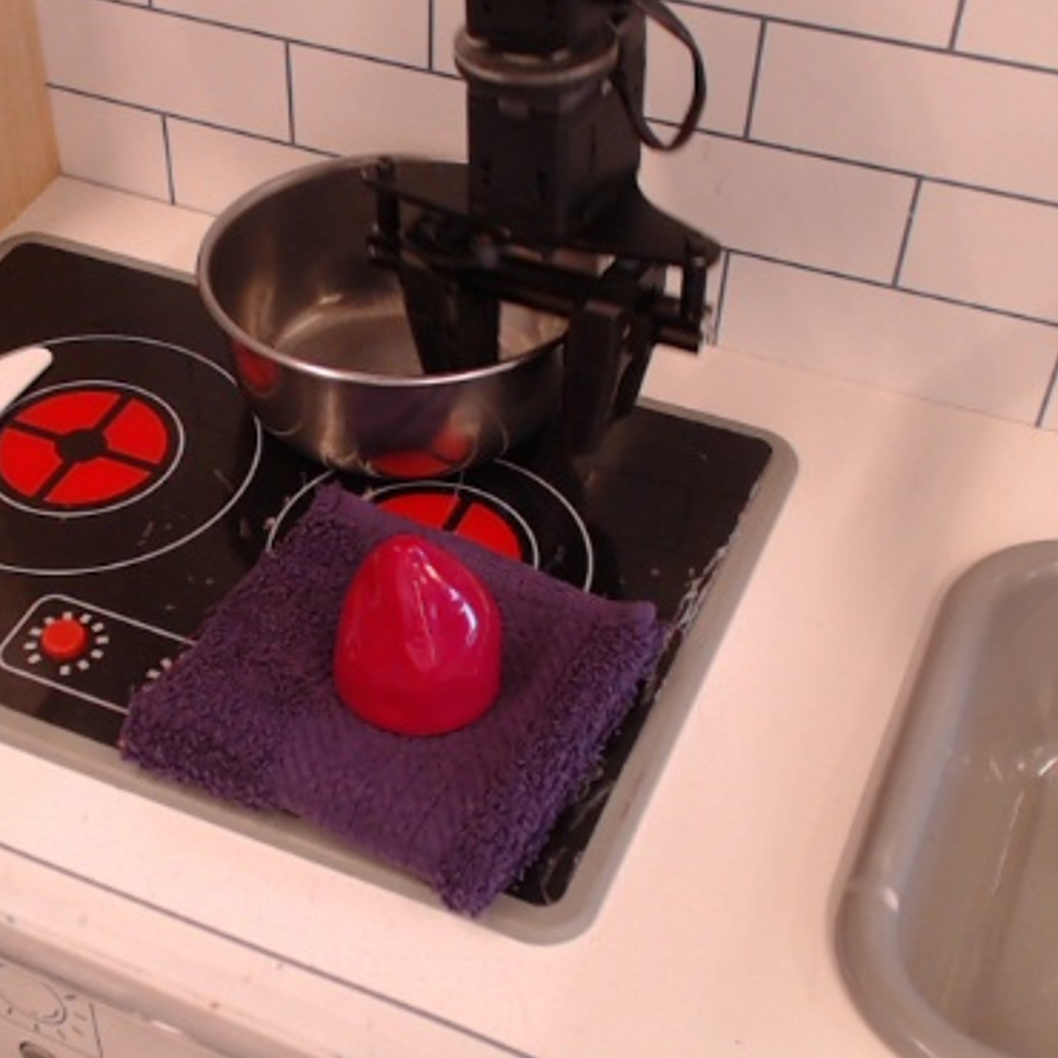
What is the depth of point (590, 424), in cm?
47.5
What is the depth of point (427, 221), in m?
0.48
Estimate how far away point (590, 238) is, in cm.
44.6
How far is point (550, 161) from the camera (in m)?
0.44
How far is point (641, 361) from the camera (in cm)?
48.2
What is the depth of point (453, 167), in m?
0.48
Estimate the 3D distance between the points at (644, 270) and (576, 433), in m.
0.05
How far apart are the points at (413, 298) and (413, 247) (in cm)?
1.5
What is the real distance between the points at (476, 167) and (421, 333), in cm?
5.6
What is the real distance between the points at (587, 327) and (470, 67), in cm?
7.4
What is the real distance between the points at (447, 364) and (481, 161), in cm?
6.6
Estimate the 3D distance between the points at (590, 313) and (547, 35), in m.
0.07
